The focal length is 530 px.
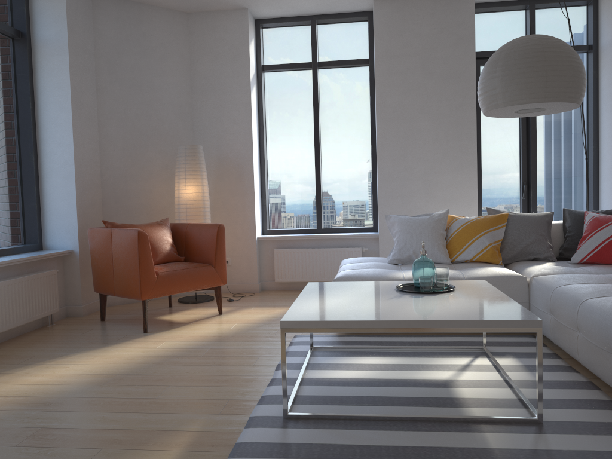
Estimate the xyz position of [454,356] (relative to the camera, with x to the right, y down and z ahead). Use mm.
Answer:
(882, 754, 3148)

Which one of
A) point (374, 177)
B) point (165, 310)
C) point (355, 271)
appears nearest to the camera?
point (355, 271)

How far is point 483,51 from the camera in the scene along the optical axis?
567 cm

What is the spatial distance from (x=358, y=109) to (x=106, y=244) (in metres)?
3.12

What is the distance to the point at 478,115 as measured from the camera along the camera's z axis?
5728mm

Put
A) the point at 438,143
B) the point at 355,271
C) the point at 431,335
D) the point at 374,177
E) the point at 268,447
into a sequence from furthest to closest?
1. the point at 374,177
2. the point at 438,143
3. the point at 355,271
4. the point at 431,335
5. the point at 268,447

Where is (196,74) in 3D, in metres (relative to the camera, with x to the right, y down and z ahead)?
(-1.17, -1.65, 5.64)

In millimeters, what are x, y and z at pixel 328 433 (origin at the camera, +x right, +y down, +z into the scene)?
(91, 830, 2162)

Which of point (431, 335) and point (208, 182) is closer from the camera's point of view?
point (431, 335)

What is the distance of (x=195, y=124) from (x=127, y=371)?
324 cm

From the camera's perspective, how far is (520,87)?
2.93 meters

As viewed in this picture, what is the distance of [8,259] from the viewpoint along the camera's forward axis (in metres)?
3.96

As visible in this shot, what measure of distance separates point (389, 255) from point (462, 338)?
3.54 ft

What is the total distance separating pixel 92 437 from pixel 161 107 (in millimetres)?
3921

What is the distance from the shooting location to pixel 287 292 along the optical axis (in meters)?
5.66

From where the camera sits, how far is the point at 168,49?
5498 mm

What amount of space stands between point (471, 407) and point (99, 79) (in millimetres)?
4438

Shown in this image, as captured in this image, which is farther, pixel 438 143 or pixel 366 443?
pixel 438 143

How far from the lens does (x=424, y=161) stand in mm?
5417

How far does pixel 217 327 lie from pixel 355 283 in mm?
1400

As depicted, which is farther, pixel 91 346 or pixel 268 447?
pixel 91 346

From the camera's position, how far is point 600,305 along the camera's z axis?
259 centimetres

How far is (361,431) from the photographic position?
2.17 meters
